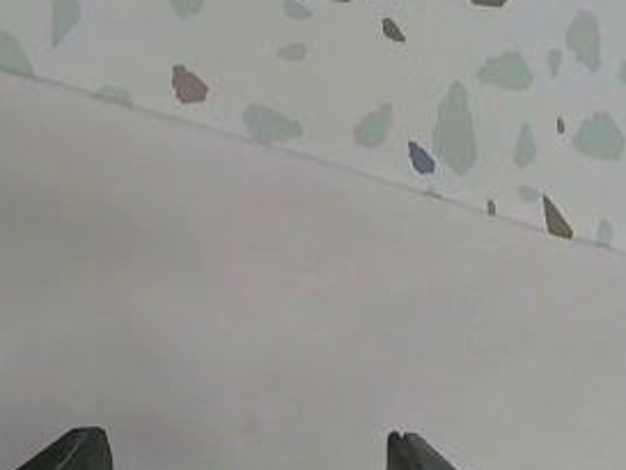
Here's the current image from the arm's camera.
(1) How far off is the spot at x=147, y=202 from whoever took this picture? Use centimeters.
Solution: 23 cm.
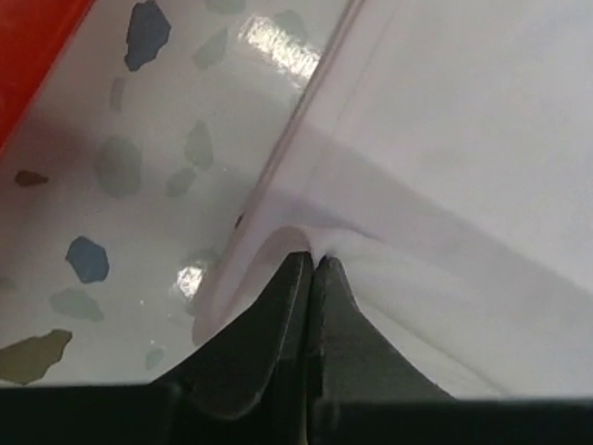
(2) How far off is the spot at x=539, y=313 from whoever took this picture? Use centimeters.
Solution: 24 cm.
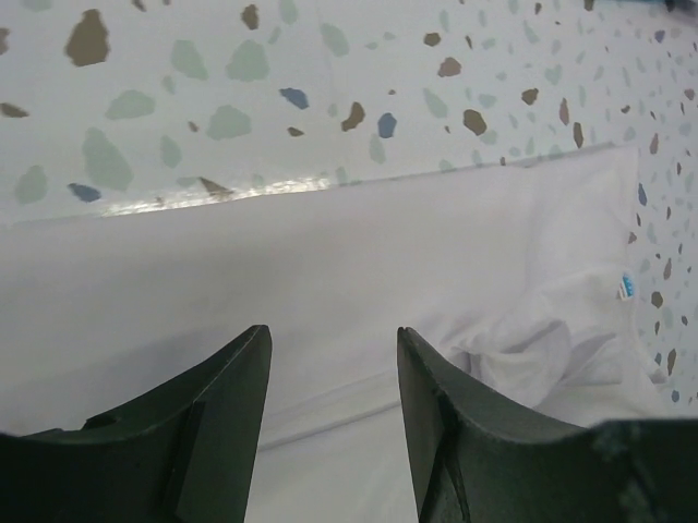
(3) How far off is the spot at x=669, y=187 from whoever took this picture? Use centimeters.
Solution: 41 cm.
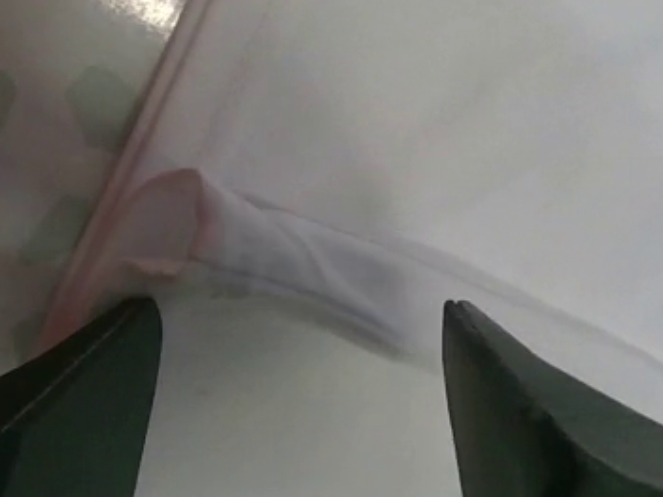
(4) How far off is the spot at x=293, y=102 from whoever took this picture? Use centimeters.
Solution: 15 cm.
